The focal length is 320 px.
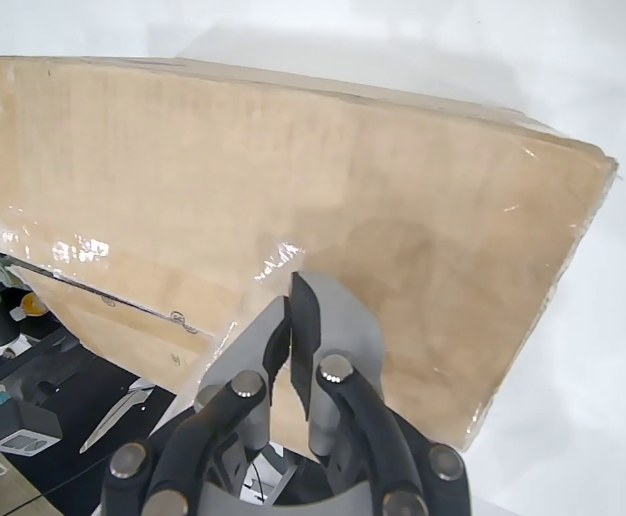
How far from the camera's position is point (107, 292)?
188mm

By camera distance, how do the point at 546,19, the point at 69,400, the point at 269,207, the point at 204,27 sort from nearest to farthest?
the point at 269,207
the point at 546,19
the point at 204,27
the point at 69,400

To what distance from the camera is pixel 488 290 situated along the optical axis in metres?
0.121

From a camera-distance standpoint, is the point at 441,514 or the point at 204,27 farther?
the point at 204,27

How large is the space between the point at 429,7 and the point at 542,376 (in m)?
0.347

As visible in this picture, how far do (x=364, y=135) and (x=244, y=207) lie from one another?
0.198 ft

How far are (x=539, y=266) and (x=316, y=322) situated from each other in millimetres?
83

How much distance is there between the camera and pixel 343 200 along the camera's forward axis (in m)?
0.132

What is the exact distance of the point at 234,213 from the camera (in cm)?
14.9

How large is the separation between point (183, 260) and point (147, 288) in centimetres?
3.3

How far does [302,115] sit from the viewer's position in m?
0.128

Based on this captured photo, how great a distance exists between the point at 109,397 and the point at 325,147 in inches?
37.75

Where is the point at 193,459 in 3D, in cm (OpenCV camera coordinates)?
(-2.4, 4.1, 6.2)

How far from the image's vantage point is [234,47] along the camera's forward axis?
0.289 meters

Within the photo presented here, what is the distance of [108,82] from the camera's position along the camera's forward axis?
15.1 centimetres

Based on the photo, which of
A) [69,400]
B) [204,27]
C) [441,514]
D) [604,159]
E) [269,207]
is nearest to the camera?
[441,514]

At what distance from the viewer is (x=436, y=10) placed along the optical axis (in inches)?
8.99

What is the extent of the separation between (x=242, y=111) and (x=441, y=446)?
0.444 feet

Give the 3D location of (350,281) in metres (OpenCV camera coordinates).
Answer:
(0.016, 0.012, 0.139)

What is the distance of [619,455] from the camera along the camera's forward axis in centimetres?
32.2

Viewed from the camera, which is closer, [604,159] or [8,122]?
[604,159]

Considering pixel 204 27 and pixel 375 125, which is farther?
pixel 204 27

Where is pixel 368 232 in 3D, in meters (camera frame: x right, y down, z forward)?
(0.022, -0.009, 0.132)
